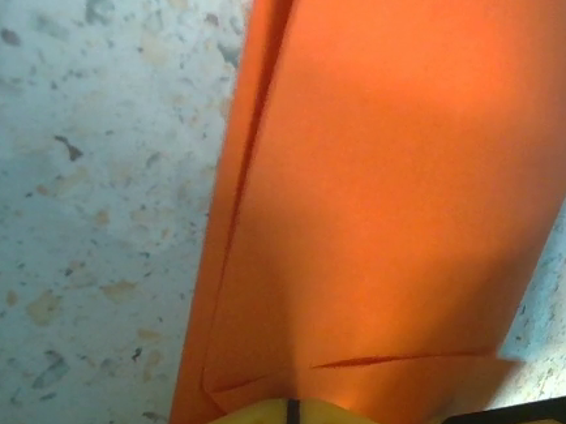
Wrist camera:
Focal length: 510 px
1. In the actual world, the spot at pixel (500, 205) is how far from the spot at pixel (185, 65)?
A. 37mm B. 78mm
B. 78mm
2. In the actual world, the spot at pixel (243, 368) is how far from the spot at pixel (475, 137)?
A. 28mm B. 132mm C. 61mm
C. 61mm
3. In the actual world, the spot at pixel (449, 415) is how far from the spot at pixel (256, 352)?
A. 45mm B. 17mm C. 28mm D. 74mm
D. 74mm
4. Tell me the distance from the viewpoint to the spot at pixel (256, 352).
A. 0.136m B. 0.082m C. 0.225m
B. 0.082m
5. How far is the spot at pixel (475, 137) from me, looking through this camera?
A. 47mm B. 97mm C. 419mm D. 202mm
B. 97mm
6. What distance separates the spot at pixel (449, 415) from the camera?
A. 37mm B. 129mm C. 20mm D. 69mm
B. 129mm
